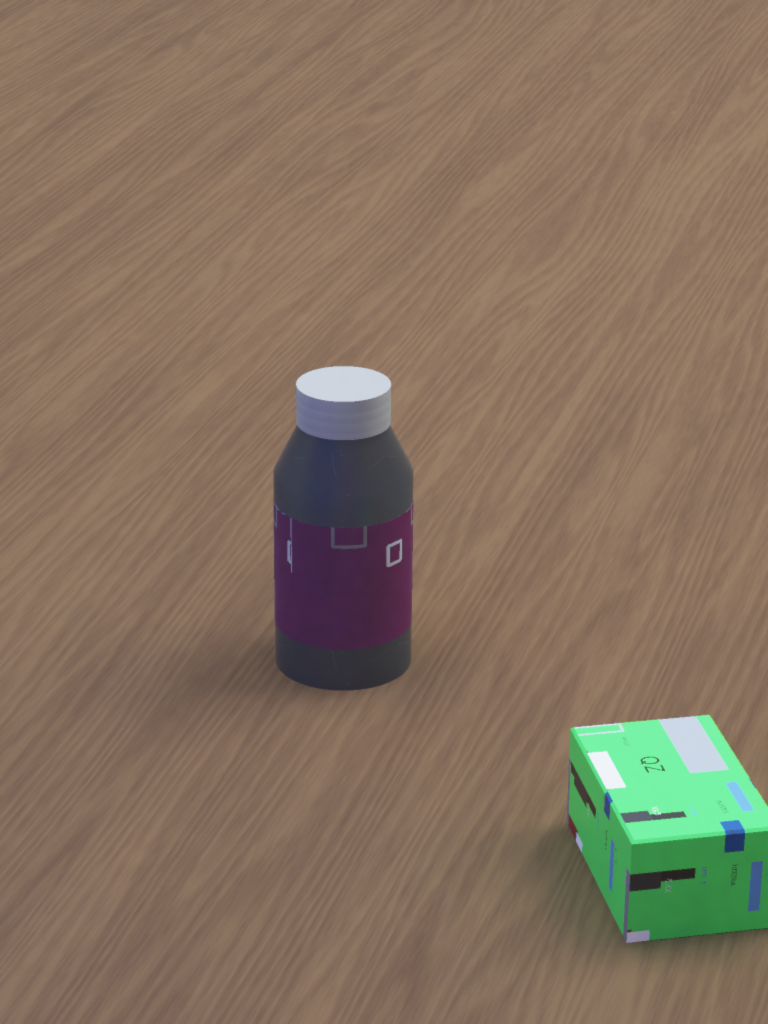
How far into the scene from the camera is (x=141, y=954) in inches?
28.82

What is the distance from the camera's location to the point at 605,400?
1.097 m

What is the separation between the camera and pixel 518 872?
771mm

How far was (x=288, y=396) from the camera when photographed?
1.099 m

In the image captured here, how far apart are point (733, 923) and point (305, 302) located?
51.9 cm

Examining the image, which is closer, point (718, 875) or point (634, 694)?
point (718, 875)

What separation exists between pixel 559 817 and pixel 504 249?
515mm

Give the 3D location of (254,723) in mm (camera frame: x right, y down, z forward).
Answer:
(-41, 67, 850)

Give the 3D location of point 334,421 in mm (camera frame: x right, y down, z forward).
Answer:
(-15, -28, 839)

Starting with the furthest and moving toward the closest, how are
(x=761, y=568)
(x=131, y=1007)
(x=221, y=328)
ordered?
(x=221, y=328)
(x=761, y=568)
(x=131, y=1007)

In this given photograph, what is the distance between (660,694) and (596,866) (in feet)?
0.383

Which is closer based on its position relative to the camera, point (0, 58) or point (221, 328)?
point (221, 328)

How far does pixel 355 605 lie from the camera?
0.857 metres

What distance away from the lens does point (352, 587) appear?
85.4 cm

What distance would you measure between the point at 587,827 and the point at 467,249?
1.774 feet

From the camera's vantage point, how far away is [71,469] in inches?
40.54

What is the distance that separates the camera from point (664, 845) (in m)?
0.727
